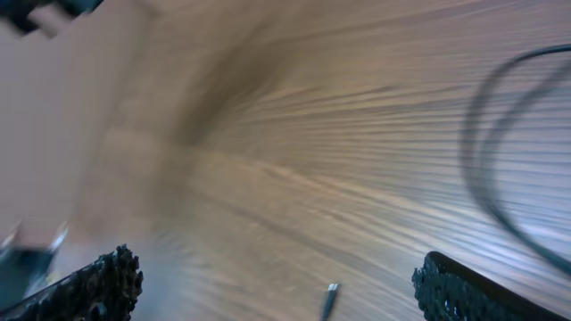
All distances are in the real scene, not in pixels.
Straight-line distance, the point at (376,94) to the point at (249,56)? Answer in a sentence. I'd say 276 mm.
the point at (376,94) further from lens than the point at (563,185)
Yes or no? yes
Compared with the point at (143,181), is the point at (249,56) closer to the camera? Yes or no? yes
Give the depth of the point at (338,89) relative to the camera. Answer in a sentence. It's roughly 378 mm from the lens.
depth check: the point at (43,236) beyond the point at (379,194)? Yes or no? yes
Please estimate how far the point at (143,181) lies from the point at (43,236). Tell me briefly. roughly 429 mm
